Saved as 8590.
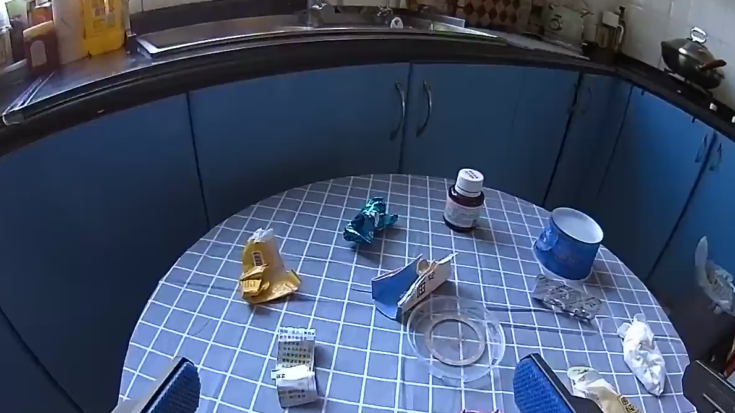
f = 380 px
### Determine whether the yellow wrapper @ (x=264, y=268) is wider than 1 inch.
yes

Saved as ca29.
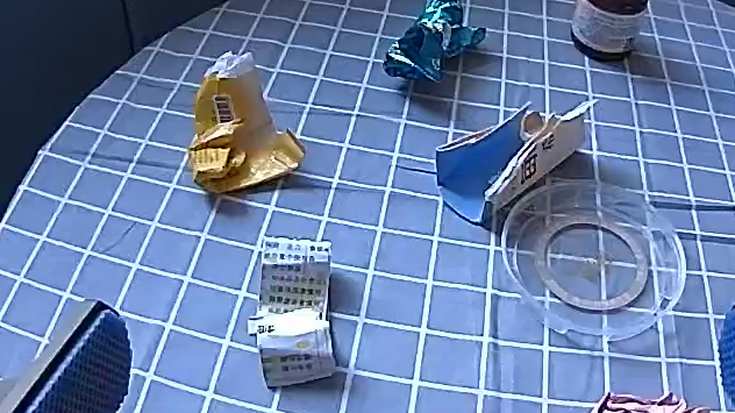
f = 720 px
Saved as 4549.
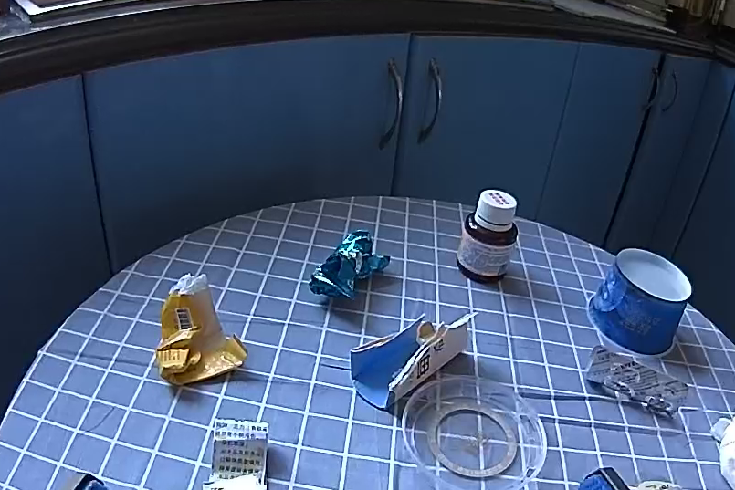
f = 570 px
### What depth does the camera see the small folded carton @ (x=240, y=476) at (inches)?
Maybe 11.7 inches.

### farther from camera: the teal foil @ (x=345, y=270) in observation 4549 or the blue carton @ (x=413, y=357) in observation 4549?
Farther: the teal foil

